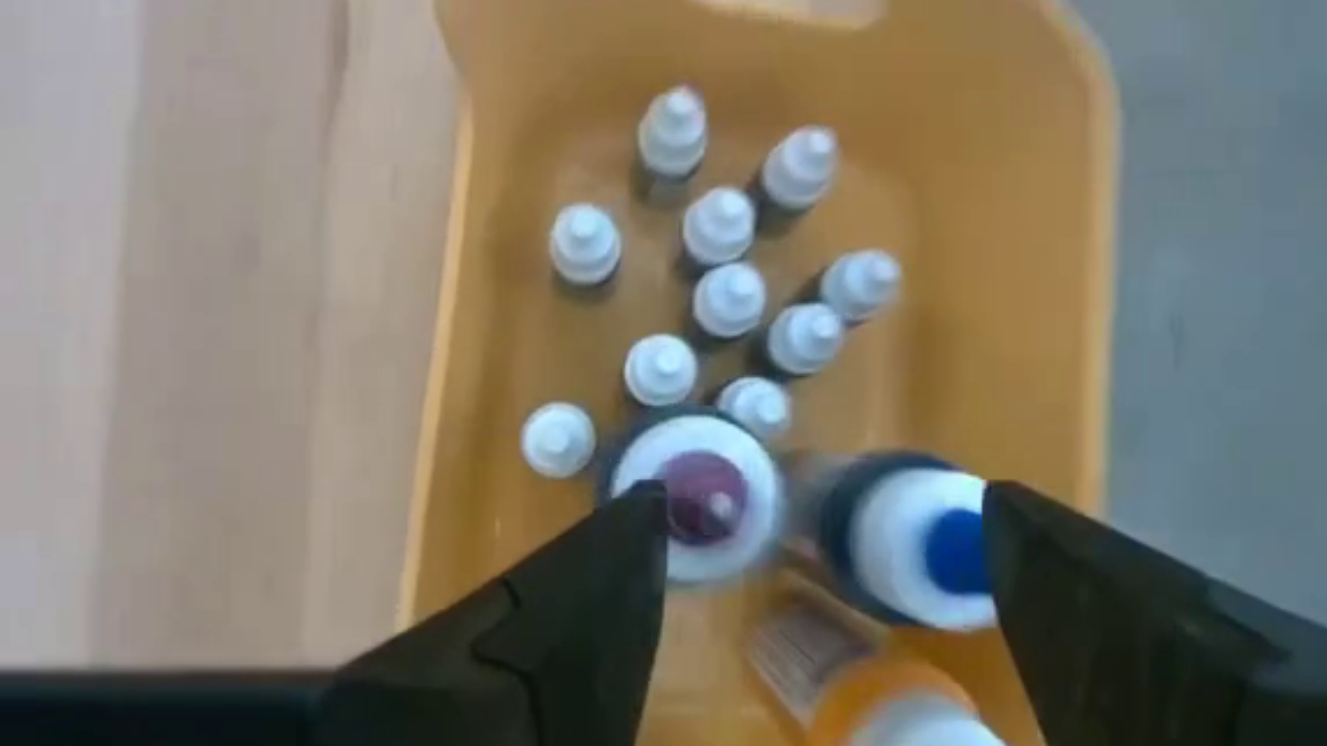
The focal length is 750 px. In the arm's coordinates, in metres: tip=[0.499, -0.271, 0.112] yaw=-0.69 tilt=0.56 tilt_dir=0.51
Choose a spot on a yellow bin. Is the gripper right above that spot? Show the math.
Yellow bin: at (959, 86)
Where the gripper would land: (783, 514)
Error right in the image ~ 0.055 m
Error up in the image ~ 0.102 m
Image right, in the arm's axes = (cos(yaw), sin(yaw)) = (cos(-0.69), sin(-0.69)) = (0.771, -0.637)
Image up, in the arm's axes = (-sin(yaw), cos(yaw)) = (0.637, 0.771)
Move = error right * image right + error up * image up = 0.055 * (0.771, -0.637) + 0.102 * (0.637, 0.771) = (0.107, 0.044) m
New position = tip + move = (0.499, -0.271) + (0.107, 0.044) = (0.606, -0.227) m
Length of the move = sqrt(0.107**2 + 0.044**2) = 0.116 m
Lined up (within 0.02 m)? 0.116 >= 0.02, so no
